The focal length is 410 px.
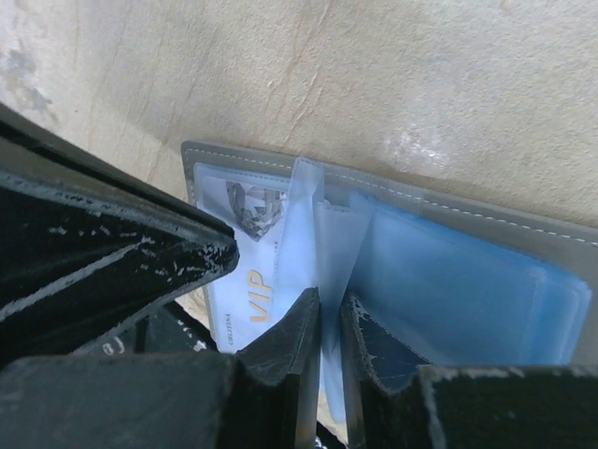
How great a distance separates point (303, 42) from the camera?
0.411ft

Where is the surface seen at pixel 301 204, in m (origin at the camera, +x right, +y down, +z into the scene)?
(0.001, -0.007, 0.140)

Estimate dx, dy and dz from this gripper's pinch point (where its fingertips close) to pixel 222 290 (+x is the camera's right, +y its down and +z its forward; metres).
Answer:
(-0.045, 0.000, 0.032)

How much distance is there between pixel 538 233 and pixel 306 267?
2.93 inches

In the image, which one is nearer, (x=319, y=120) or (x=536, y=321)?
(x=536, y=321)

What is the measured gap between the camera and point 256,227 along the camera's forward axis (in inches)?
6.15

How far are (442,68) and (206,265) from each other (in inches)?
3.59

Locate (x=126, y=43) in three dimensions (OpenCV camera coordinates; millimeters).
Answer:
(-70, -74, 173)

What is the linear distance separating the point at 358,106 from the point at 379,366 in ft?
0.26

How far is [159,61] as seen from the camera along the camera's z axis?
0.544 feet

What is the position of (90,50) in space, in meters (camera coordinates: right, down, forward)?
(-0.092, -0.077, 0.189)

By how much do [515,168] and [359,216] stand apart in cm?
4.7

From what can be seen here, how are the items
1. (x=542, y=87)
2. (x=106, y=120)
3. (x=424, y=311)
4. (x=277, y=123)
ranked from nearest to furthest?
1. (x=542, y=87)
2. (x=424, y=311)
3. (x=277, y=123)
4. (x=106, y=120)

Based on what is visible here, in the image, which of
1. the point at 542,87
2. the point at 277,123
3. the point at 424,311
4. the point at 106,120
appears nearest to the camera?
the point at 542,87

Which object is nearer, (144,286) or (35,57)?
(144,286)

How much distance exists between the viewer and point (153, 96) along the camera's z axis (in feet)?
0.57

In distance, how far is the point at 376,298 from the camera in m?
0.13

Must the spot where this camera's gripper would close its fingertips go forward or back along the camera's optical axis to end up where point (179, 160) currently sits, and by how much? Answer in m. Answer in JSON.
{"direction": "forward", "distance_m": 0.033}

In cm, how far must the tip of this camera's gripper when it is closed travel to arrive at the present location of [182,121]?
9.5

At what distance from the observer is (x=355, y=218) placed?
127 mm

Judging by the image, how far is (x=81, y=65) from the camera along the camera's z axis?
197 millimetres

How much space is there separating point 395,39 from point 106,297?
0.11 metres

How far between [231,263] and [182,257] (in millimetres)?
18

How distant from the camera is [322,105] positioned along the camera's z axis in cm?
12.9

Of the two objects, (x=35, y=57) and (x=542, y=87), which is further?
(x=35, y=57)

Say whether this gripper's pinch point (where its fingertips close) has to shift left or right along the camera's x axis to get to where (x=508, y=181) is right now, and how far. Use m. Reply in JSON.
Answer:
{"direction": "right", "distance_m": 0.044}

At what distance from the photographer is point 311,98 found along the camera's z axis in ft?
0.43
